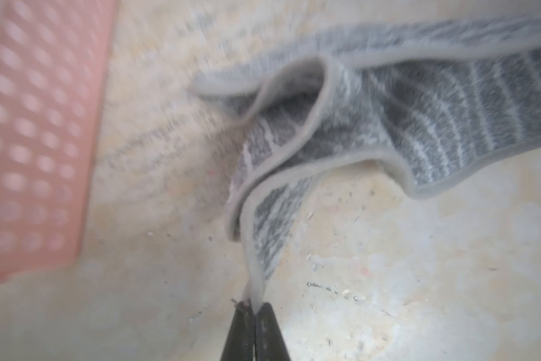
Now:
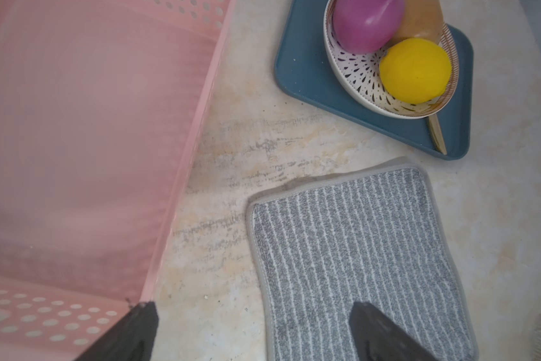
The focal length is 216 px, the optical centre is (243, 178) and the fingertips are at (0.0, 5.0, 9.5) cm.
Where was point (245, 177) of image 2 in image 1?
[178, 69]
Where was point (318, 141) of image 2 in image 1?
out of view
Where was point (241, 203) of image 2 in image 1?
[179, 101]
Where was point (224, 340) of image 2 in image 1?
[184, 287]
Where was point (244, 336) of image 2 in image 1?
[214, 276]
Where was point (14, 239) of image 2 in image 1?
out of view
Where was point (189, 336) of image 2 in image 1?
[134, 289]
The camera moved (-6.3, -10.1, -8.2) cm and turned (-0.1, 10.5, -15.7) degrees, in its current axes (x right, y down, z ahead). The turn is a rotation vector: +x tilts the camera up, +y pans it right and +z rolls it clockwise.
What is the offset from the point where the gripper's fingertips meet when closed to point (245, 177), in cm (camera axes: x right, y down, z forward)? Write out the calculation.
Match in image 1: (178, 69)
Lens distortion: small
Without the rotation = (178, 69) rotated by (0.1, -10.5, 15.7) degrees = (168, 42)
Disparity in y = 42 - 177 = -135 px
Pixels from centre = 42 - 178 = -136 px
Depth = (focal length · move down - pixels from centre · move ahead) / disparity = (216 · (-10.1) - (-136) · (-8.2)) / (-135) = (-2181.6 - 1115.2) / (-135) = -3296.8 / (-135) = 24.4 cm
Right of the camera = (x - centre x) · depth / focal length = (245 - 243) · 24.4 / 216 = 0.2 cm
Down from the camera = (y - centre y) · depth / focal length = (177 - 178) · 24.4 / 216 = -0.1 cm
Offset = (right, down, depth) - fingertips = (0.2, -0.1, 24.4) - (0.0, 5.0, 9.5) = (0.2, -5.1, 14.9) cm
Is that point where the fingertips would close? no
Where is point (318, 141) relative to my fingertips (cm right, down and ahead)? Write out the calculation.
Match in image 1: out of view, so can't triangulate
Depth ≈ 27.9 cm
Right of the camera ≈ 9.7 cm
Down from the camera ≈ -4.5 cm
Offset = (right, down, depth) - fingertips = (9.7, -4.5, 27.9) - (0.0, 5.0, 9.5) = (9.7, -9.5, 18.4) cm
Is that point where the fingertips would close? no
